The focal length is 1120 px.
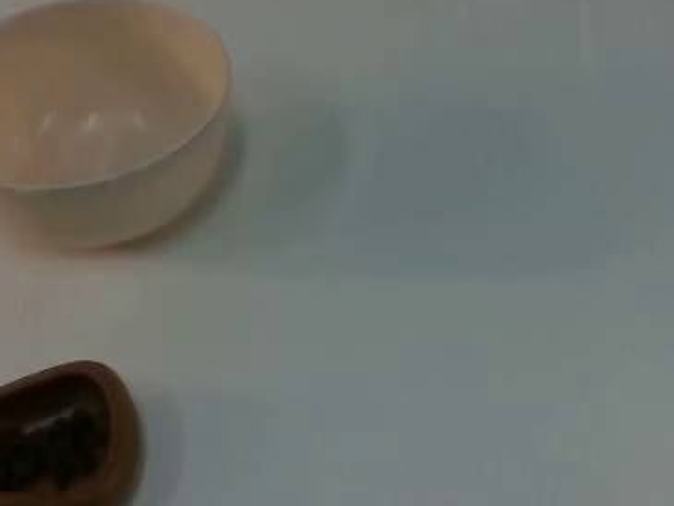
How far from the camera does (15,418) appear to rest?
483mm

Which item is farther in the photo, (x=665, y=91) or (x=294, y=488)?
(x=665, y=91)

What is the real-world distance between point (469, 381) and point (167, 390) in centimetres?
13.5

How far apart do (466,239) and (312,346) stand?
0.323 ft

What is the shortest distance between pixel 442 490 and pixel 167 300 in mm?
171

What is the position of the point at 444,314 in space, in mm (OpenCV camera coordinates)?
(50, 29, 521)

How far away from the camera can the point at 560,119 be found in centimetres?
61.3

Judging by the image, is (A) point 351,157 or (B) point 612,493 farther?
(A) point 351,157

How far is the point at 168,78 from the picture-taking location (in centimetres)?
60.3

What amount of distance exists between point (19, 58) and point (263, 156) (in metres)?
0.13

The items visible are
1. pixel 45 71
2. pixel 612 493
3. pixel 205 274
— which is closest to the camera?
pixel 612 493

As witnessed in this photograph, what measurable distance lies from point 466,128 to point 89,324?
22.6cm

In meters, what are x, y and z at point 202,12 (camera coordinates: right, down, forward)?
(-0.082, -0.147, 0.716)

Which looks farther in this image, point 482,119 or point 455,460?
point 482,119

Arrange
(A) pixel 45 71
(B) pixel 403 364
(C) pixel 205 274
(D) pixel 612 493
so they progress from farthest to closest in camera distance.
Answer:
1. (A) pixel 45 71
2. (C) pixel 205 274
3. (B) pixel 403 364
4. (D) pixel 612 493

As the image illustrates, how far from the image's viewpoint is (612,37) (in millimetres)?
660

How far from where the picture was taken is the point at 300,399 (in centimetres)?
49.3

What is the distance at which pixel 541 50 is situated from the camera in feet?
2.16

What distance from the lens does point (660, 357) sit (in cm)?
49.0

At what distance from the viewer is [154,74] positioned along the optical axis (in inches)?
23.87

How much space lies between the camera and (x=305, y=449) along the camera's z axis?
0.47 m

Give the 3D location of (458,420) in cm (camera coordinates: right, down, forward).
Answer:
(5.2, 7.2, 47.6)

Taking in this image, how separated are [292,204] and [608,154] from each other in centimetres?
16.7
